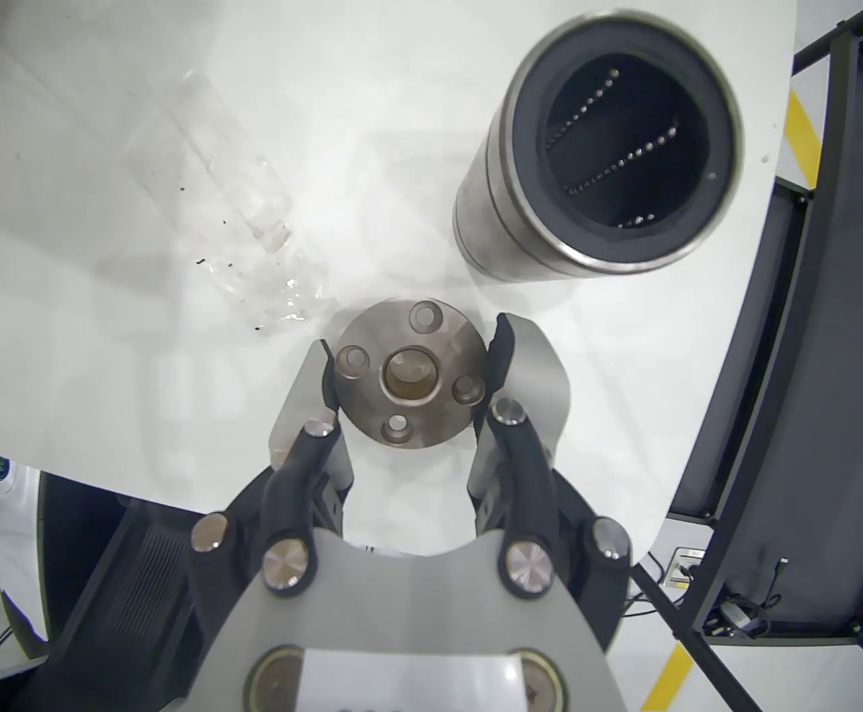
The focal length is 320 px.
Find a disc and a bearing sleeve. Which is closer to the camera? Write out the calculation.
Disc: pixel (411, 375), depth ≈ 11.1 cm
Bearing sleeve: pixel (601, 154), depth ≈ 8.7 cm
Compare the depths: 8.7 < 11.1
Answer: bearing sleeve
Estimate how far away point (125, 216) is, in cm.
12.6
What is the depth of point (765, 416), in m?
0.345
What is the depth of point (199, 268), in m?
0.129
